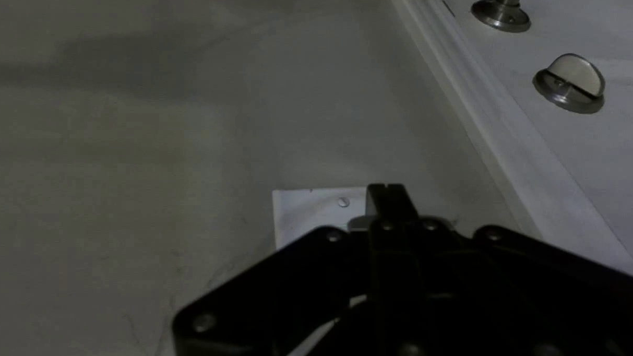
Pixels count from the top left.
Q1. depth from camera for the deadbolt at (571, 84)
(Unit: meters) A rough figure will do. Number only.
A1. 0.34

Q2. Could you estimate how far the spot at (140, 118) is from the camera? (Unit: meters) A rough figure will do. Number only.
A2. 0.26

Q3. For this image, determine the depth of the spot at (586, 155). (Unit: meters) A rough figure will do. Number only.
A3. 0.30

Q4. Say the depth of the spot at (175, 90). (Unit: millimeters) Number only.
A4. 280

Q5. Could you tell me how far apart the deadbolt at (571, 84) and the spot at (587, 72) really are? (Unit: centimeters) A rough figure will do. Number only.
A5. 2

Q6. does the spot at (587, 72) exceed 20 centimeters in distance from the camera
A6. yes

